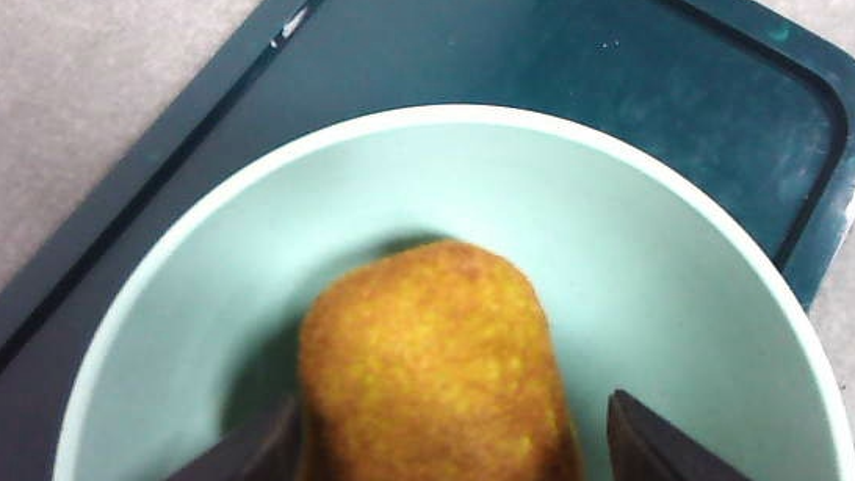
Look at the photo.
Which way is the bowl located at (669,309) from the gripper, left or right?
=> Right
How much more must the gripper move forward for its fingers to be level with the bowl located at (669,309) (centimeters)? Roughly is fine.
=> Approximately 2 cm
